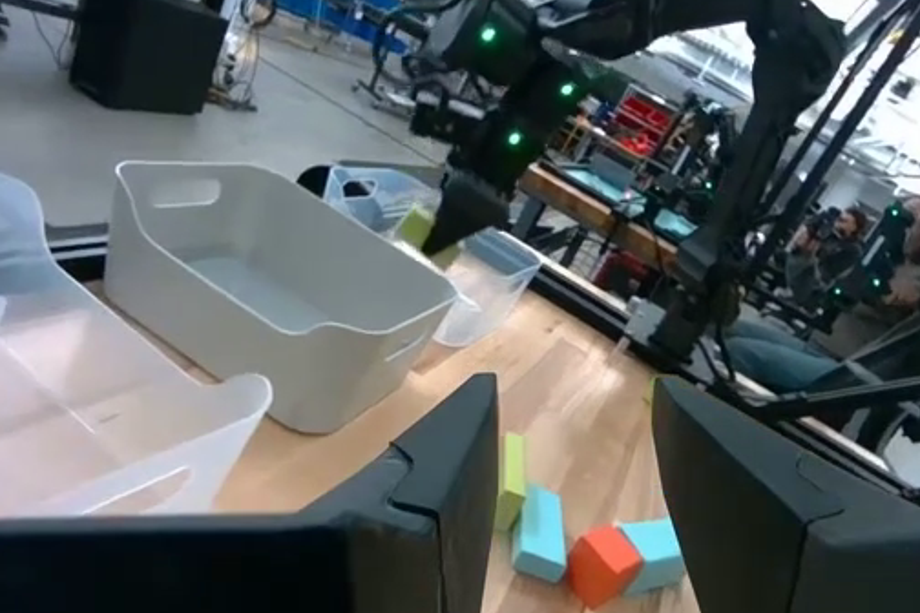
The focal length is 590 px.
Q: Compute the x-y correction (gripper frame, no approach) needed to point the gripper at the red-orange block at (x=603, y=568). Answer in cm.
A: Right by 2.6 cm / down by 19.8 cm.
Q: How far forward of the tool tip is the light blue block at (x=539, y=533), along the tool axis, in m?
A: ~0.182 m.
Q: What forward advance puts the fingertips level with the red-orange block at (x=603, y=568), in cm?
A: ~16.4 cm.
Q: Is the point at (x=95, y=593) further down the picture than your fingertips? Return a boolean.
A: True.
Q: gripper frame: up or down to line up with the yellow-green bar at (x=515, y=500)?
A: Down.
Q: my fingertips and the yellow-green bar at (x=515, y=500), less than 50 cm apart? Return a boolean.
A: True
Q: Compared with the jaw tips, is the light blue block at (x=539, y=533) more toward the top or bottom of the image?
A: Bottom.
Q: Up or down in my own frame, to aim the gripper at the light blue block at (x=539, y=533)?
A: Down.
